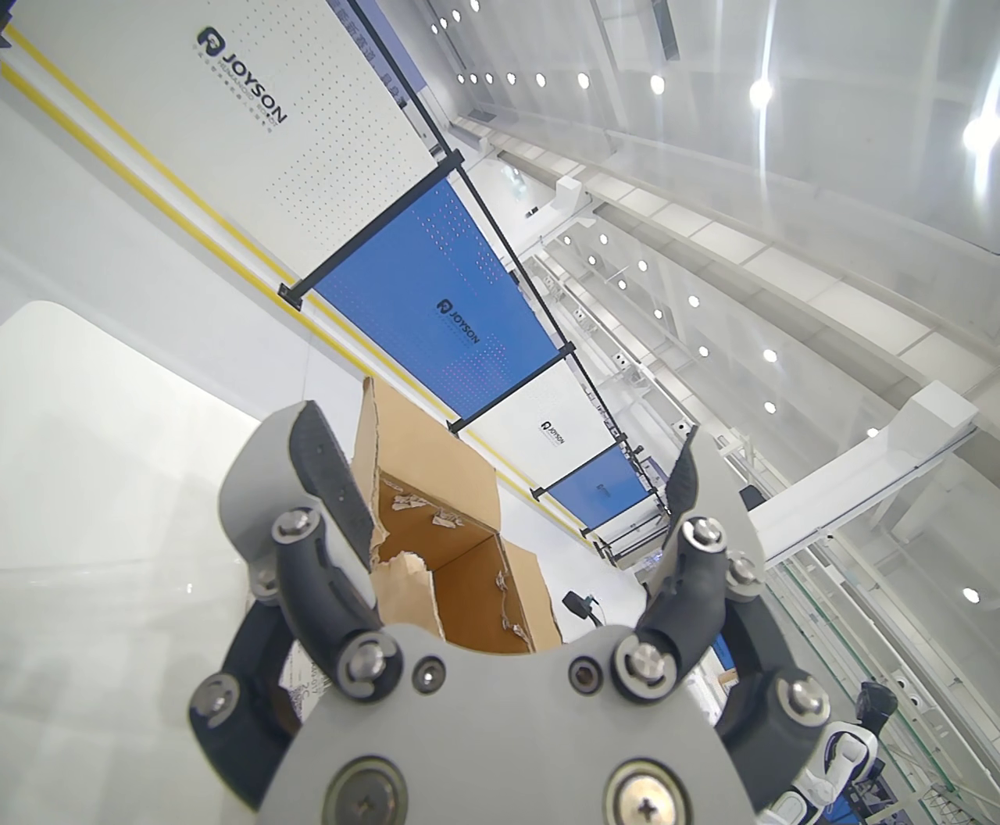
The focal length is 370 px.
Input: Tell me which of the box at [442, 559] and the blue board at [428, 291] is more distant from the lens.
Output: The blue board
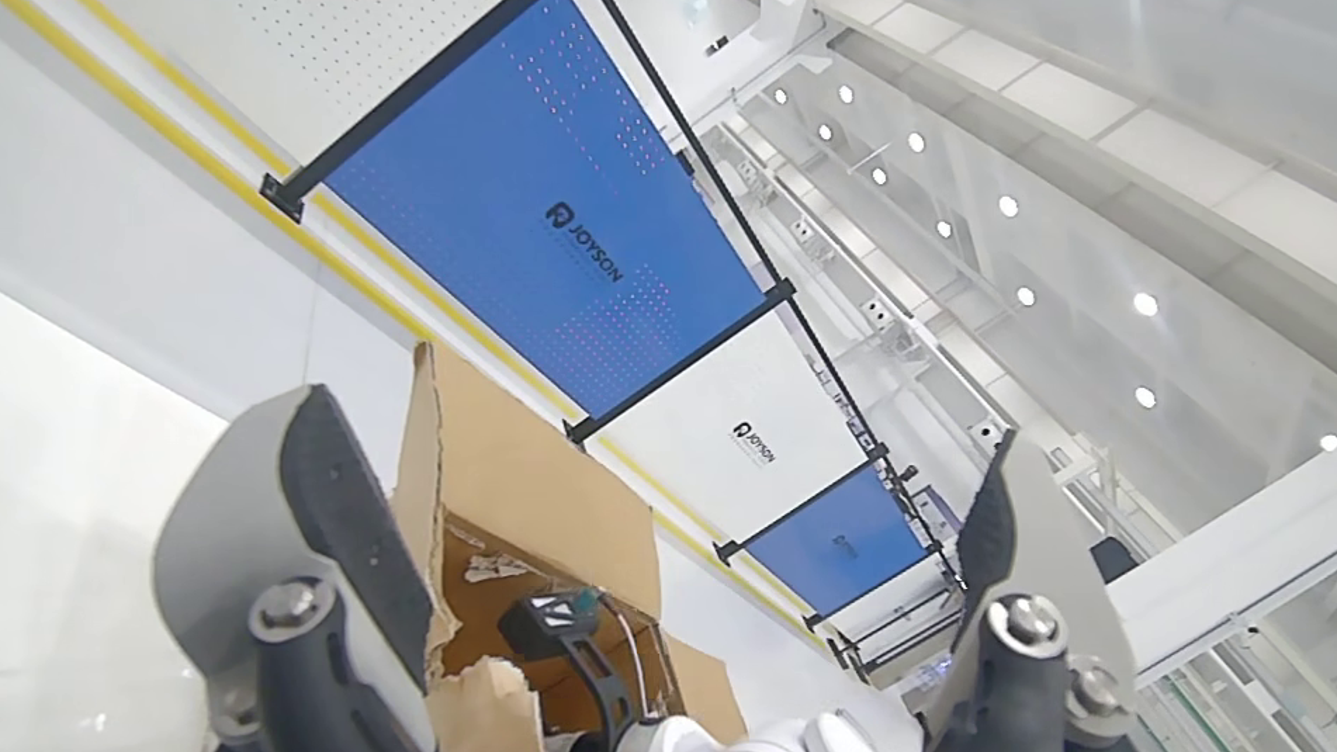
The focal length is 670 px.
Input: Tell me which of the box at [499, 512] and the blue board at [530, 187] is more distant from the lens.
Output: The blue board
